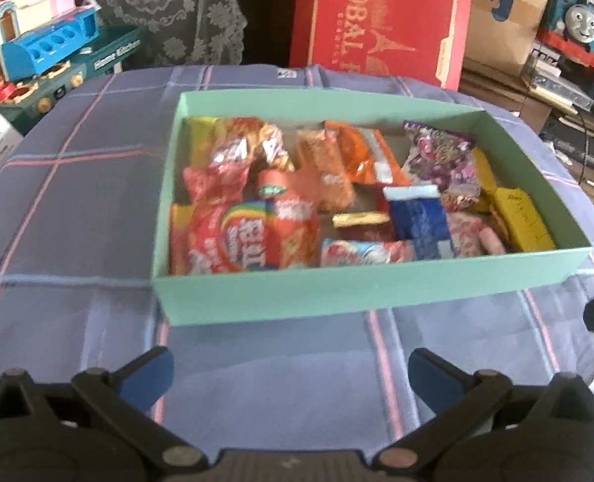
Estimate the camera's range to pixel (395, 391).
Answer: ~23.1 centimetres
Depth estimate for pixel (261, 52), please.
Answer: ~88.4 centimetres
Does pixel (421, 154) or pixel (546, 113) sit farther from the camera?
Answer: Pixel (546, 113)
